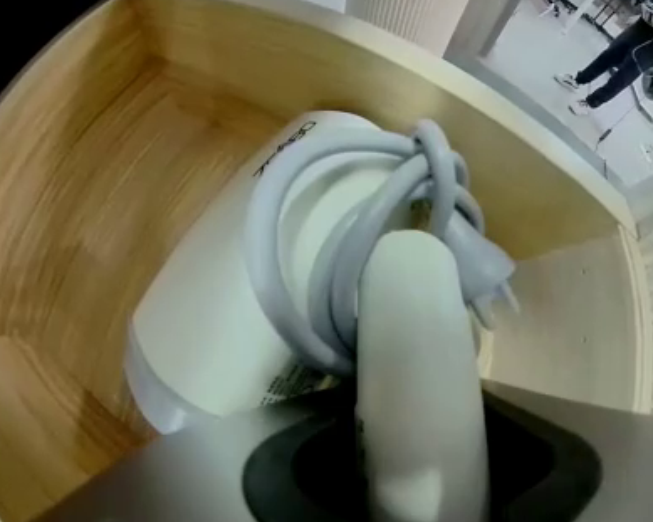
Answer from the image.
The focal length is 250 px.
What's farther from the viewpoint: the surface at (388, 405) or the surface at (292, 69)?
The surface at (292, 69) is more distant.
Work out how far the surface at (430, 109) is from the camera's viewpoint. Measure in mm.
About 70 millimeters from the camera.
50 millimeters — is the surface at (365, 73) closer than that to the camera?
no
